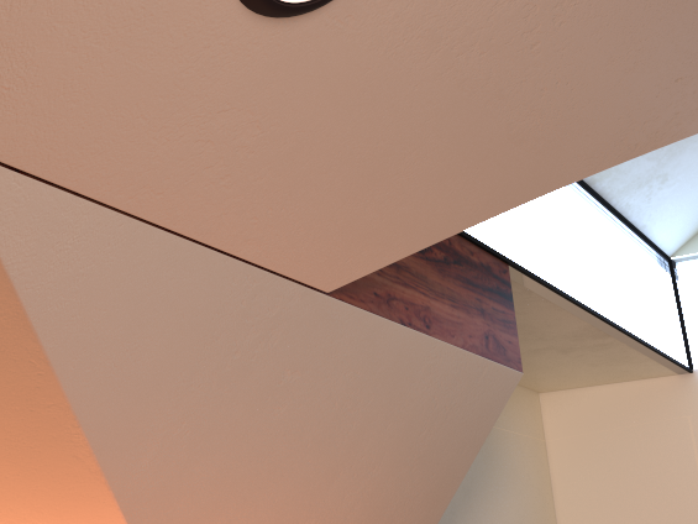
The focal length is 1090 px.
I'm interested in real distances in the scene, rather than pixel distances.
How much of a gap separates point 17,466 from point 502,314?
1698 millimetres

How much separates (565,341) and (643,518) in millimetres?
1338

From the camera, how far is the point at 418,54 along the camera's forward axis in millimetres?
1958

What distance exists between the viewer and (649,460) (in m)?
5.61

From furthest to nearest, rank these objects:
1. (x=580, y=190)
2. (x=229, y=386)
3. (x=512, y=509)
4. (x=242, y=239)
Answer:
(x=512, y=509), (x=580, y=190), (x=229, y=386), (x=242, y=239)

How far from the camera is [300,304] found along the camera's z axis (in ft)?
7.84

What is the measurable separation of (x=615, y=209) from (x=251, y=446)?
297 centimetres

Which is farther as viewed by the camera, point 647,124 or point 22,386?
point 647,124

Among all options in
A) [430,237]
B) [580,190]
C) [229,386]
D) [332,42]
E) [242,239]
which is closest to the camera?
[332,42]

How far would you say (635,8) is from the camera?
85.3 inches

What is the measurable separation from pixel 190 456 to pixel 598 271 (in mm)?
2760

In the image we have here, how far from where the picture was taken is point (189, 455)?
2327 mm

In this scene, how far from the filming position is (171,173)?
1.86 m

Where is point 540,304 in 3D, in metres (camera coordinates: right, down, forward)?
(0.71, 0.16, 4.11)

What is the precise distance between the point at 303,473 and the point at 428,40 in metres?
1.23

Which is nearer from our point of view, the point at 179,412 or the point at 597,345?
the point at 179,412

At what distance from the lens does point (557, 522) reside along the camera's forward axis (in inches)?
227

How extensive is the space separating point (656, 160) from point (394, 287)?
8.15 ft

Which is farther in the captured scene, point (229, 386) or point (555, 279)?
point (555, 279)

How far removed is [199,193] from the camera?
76.3 inches

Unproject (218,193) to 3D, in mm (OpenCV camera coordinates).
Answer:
(-237, -124, 1965)

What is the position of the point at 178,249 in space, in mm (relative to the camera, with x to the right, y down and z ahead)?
(-316, -24, 2014)

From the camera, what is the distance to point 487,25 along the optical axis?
1.99 m
